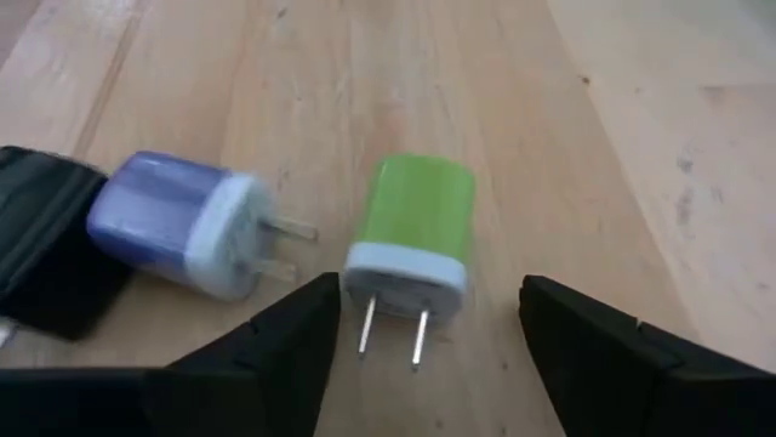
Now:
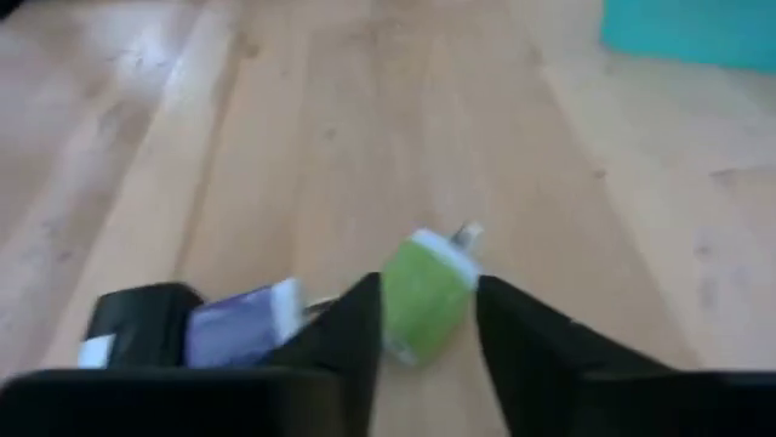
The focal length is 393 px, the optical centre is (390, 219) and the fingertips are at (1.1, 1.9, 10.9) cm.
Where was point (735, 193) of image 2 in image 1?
[722, 109]
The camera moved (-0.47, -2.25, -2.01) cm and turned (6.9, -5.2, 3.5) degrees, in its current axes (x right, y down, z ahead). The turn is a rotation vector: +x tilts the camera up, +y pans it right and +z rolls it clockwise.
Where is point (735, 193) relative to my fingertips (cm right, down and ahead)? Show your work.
Match in image 1: (722, 109)
Lens distortion: small
Corrected for the turn = (722, 109) rotated by (-6.9, 5.2, -3.5) degrees = (770, 130)
Shift in y = 130 - 193 = -63 px
Pixels from centre = 130 - 219 = -89 px
Depth = (focal length × move down - pixels from centre × move ahead) / shift = (393 × (-2.25) - (-89) × (-2.01)) / (-63) = (-884.25 - 178.89) / (-63) = -1063.14 / (-63) = 16.9 cm
Right of the camera ≈ 15.0 cm
Down from the camera ≈ -1.1 cm
From the fingertips = (right, down, depth) - fingertips = (15.0, -1.1, 16.9) - (1.1, 1.9, 10.9) = (13.9, -3.0, 6.0) cm
Between the fingers? no
